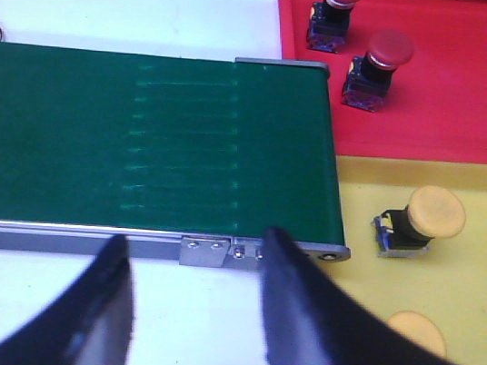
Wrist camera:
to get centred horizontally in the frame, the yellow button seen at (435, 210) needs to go left.
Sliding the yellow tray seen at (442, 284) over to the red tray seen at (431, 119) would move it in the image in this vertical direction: up.
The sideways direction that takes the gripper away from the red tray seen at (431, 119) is left.
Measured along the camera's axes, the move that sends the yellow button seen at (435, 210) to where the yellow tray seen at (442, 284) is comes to 1 inch right, 3 inches down and 2 inches forward.
